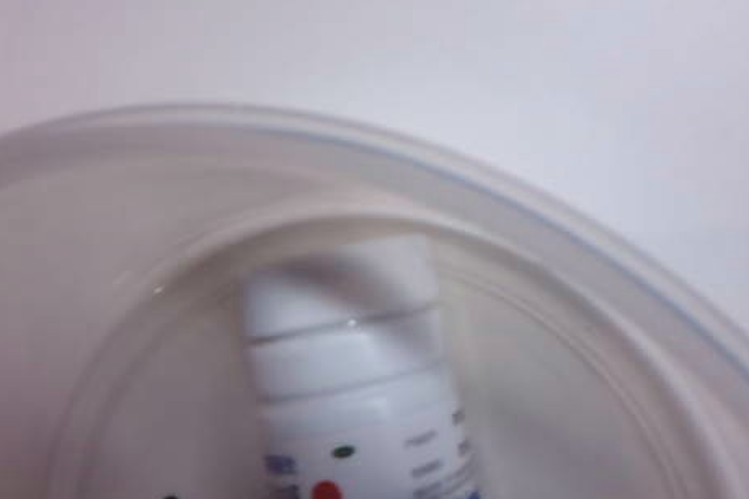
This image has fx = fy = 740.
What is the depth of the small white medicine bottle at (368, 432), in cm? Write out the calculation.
Actual size ≈ 2.9 cm
Endpoints: (266, 449), (463, 418)
Size in pixels = √((463 - 266)² + (449 - 418)²) = 199 px
Distance = focal length · actual size / size in pixels = 740 · 2.9 / 199 = 10.8 cm
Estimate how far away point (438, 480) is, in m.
0.104
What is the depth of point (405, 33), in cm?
14.1
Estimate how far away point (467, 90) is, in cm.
13.8
